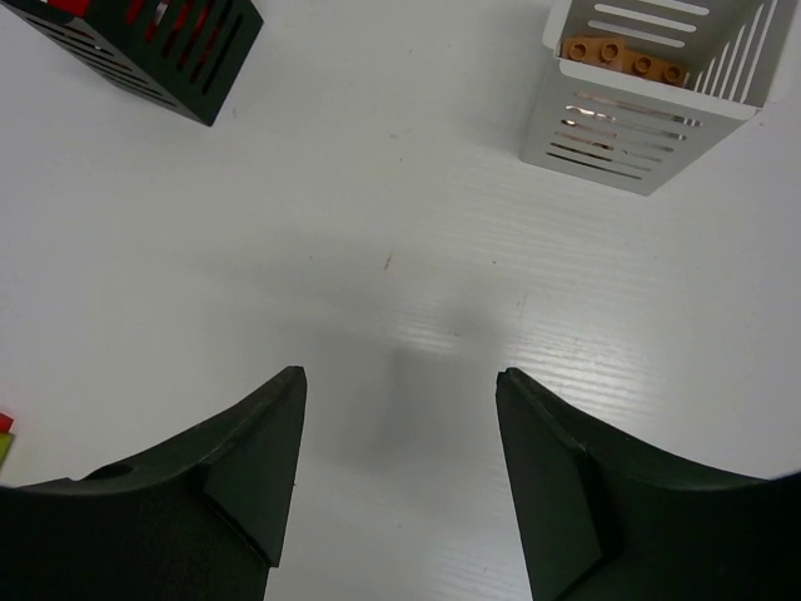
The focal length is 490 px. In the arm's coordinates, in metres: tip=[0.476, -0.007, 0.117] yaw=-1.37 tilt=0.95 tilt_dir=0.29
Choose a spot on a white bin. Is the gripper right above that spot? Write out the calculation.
White bin: pixel (610, 128)
Going straight down, the gripper lands at: (431, 365)
Offset right in the picture ≈ 0.083 m
Offset up in the picture ≈ 0.103 m
Picture right, in the arm's axes = (cos(yaw), sin(yaw)) = (cos(-1.37), sin(-1.37)) = (0.199, -0.980)
Picture up, in the arm's axes = (-sin(yaw), cos(yaw)) = (0.980, 0.199)
Move = offset right × picture right + offset up × picture up = 0.083 × (0.199, -0.980) + 0.103 × (0.980, 0.199) = (0.117, -0.061) m
Target = tip + move = (0.476, -0.007) + (0.117, -0.061) = (0.593, -0.068) m
Distance to move = √(0.117² + (-0.061)²) = 0.132 m
Lined up (within 0.02 m)? 0.132 ≥ 0.02, so no
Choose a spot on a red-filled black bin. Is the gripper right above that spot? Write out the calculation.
Red-filled black bin: pixel (177, 53)
Going straight down, the gripper lands at: (431, 365)
Offset right in the picture ≈ -0.125 m
Offset up in the picture ≈ 0.161 m
Picture right, in the arm's axes = (cos(yaw), sin(yaw)) = (cos(-1.37), sin(-1.37)) = (0.199, -0.980)
Picture up, in the arm's axes = (-sin(yaw), cos(yaw)) = (0.980, 0.199)
Move = offset right × picture right + offset up × picture up = -0.125 × (0.199, -0.980) + 0.161 × (0.980, 0.199) = (0.133, 0.155) m
Target = tip + move = (0.476, -0.007) + (0.133, 0.155) = (0.609, 0.148) m
Distance to move = √(0.133² + 0.155²) = 0.204 m
Lined up (within 0.02 m)? 0.204 ≥ 0.02, so no
